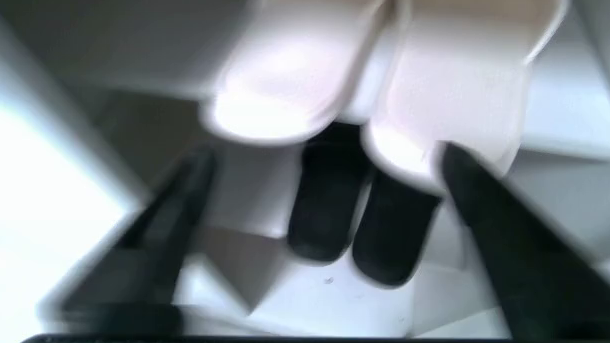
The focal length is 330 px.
How far is the point at 373,187 located from the point at 344,171 (cm)?
4.0cm.
Camera distance of the point at 452,92 (cm)?
16.1cm.
Depth reading at the point at 373,187 (cm)?
38.9cm.
Which is the more distant of the point at 538,18 and the point at 550,191?
The point at 550,191.
Which is nearest the camera out of the point at 212,18 and the point at 344,171?
The point at 212,18.
In this picture, how far from the camera is the point at 563,43 (cm)?
19.7cm.
